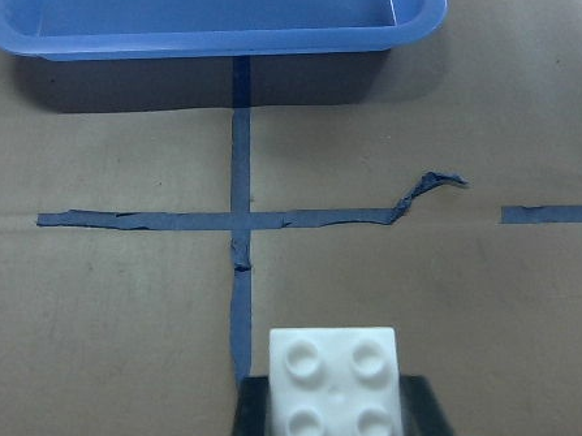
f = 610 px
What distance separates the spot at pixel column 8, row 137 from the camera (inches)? ~13.0 in
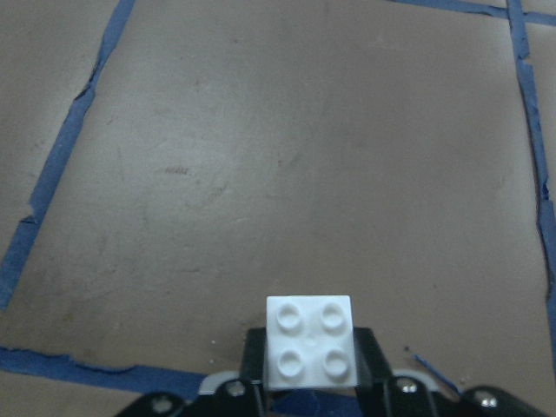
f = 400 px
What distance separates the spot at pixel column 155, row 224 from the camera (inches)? ~7.3 in
